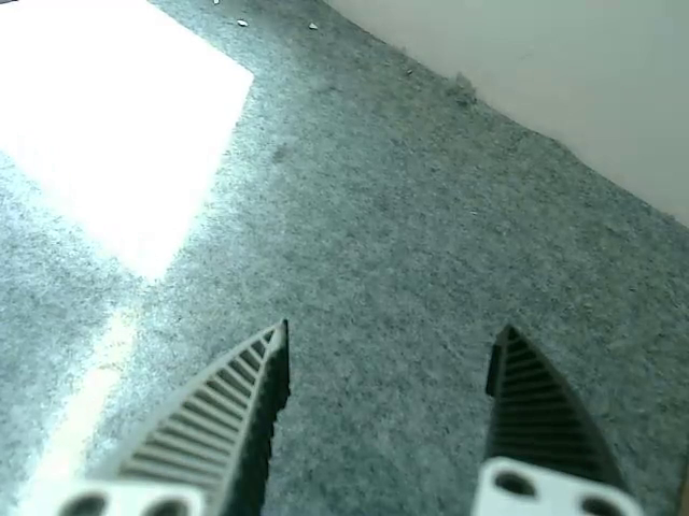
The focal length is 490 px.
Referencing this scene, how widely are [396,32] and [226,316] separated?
0.242 metres

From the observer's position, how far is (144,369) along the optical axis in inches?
7.43

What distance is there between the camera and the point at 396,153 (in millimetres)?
273

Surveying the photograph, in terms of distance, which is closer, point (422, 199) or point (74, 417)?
point (74, 417)

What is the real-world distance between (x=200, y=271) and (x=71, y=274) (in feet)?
0.164

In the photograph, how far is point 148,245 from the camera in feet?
0.700

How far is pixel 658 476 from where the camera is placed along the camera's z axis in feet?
0.759

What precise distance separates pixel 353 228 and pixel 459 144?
0.096m

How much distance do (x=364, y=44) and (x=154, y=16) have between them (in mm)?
125

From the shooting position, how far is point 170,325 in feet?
0.656

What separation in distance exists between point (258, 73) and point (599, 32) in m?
0.228

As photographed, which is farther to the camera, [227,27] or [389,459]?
[227,27]

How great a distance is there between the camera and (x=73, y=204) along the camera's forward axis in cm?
21.3

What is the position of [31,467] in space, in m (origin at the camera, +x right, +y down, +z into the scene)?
(-0.104, 0.072, 0.167)

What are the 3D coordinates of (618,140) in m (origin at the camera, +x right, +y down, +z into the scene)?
(0.195, -0.081, 0.341)

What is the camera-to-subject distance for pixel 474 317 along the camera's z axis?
0.794 ft

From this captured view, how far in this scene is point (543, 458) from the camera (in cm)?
8.2

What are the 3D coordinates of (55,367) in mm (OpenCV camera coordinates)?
(-102, 40, 179)

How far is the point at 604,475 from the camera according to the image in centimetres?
7.7

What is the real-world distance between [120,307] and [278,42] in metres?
0.183
